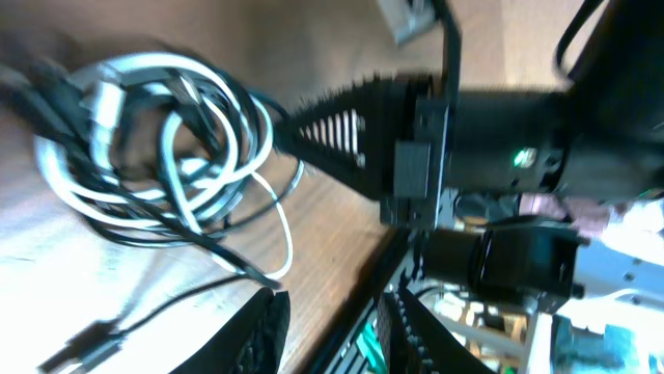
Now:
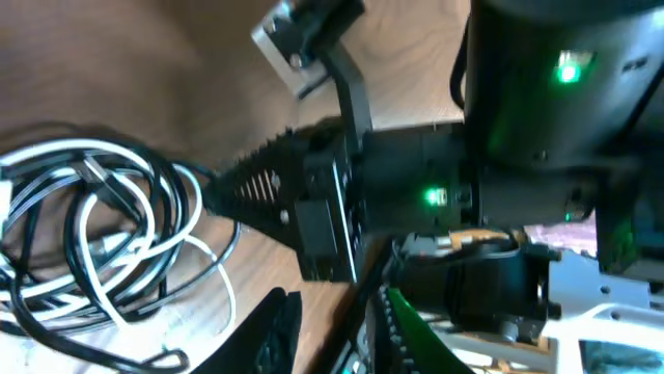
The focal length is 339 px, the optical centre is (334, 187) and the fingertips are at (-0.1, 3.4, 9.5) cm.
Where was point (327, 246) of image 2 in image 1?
[419, 189]
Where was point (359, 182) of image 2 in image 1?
[451, 133]
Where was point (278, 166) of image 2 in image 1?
[364, 109]
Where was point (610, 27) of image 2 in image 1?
out of view
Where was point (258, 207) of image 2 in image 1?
[332, 149]
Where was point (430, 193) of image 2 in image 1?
[519, 153]
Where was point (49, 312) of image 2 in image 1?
[134, 223]
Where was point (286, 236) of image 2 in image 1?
[357, 180]
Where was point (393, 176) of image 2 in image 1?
[486, 128]
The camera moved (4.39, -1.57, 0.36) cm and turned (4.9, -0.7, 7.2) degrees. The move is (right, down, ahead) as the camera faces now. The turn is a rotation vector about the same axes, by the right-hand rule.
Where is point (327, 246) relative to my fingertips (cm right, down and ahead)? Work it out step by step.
Same point in image 1: (419, 189)
Lens distortion: small
Without the rotation = (419, 189) rotated by (-4.9, 0.7, -7.2) degrees = (425, 207)
Disparity in x = 425 − 327 = 98 px
Pixels from centre = 425 − 334 = 91 px
Depth = (focal length × move right − pixels from centre × move ahead) / disparity = (339 × 4.39 − 91 × 0.36) / 98 = (1488.21 − 32.76) / 98 = 1455.45 / 98 = 14.9 cm
Right of the camera = (x − centre x) × depth / focal length = (327 − 334) × 14.9 / 339 = -0.3 cm
Down from the camera = (y − centre y) × depth / focal length = (246 − 187) × 14.9 / 339 = 2.6 cm
From the fingertips = (right, down, depth) − fingertips = (-0.3, 2.6, 14.9) − (-0.1, 3.4, 9.5) = (-0.2, -0.8, 5.4) cm
Between the fingers? no
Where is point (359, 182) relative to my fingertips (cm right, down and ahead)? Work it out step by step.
Same point in image 1: (451, 133)
Lens distortion: small
Without the rotation = (451, 133) rotated by (-4.9, 0.7, -7.2) degrees = (448, 148)
Disparity in x = 448 − 359 = 89 px
Pixels from centre = 448 − 334 = 114 px
Depth = (focal length × move right − pixels from centre × move ahead) / disparity = (339 × 4.39 − 114 × 0.36) / 89 = (1488.21 − 41.04) / 89 = 1447.17 / 89 = 16.3 cm
Right of the camera = (x − centre x) × depth / focal length = (359 − 334) × 16.3 / 339 = 1.2 cm
Down from the camera = (y − centre y) × depth / focal length = (182 − 187) × 16.3 / 339 = -0.2 cm
From the fingertips = (right, down, depth) − fingertips = (1.2, -0.2, 16.3) − (-0.1, 3.4, 9.5) = (1.3, -3.6, 6.8) cm
Between the fingers? no
